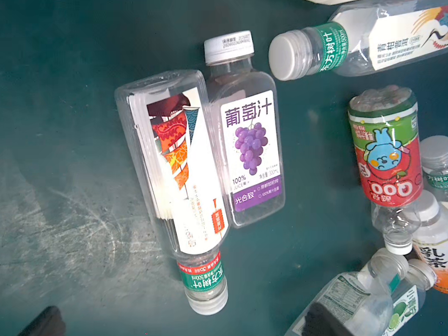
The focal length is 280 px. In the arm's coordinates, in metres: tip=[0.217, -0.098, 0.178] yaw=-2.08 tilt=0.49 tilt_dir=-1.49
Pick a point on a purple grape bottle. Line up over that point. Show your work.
Purple grape bottle: at (251, 147)
Going straight down, the gripper lands at: (106, 167)
Gap right in the image ≈ 0.118 m
Gap up in the image ≈ 0.014 m
Image right, in the arm's axes = (cos(yaw), sin(yaw)) = (cos(-2.08), sin(-2.08)) = (-0.487, -0.873)
Image up, in the arm's axes = (-sin(yaw), cos(yaw)) = (0.873, -0.487)
Move = gap right × image right + gap up × image up = 0.118 × (-0.487, -0.873) + 0.014 × (0.873, -0.487) = (-0.045, -0.110) m
New position = tip + move = (0.217, -0.098) + (-0.045, -0.110) = (0.172, -0.208) m
Distance to move = √((-0.045)² + (-0.110)²) = 0.119 m
Already lined up (within 0.02 m)? 0.119 ≥ 0.02, so no
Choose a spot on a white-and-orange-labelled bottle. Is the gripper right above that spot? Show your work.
White-and-orange-labelled bottle: at (177, 173)
Going straight down, the gripper lands at: (106, 167)
Gap right in the image ≈ 0.039 m
Gap up in the image ≈ 0.009 m, ignoring height (the point only appears below the landing spot because of the viewpoint)
Image right, in the arm's axes = (cos(yaw), sin(yaw)) = (cos(-2.08), sin(-2.08)) = (-0.487, -0.873)
Image up, in the arm's axes = (-sin(yaw), cos(yaw)) = (0.873, -0.487)
Move = gap right × image right + gap up × image up = 0.039 × (-0.487, -0.873) + 0.009 × (0.873, -0.487) = (-0.011, -0.038) m
New position = tip + move = (0.217, -0.098) + (-0.011, -0.038) = (0.206, -0.136) m
Distance to move = √((-0.011)² + (-0.038)²) = 0.040 m
Lined up (within 0.02 m)? 0.040 ≥ 0.02, so no
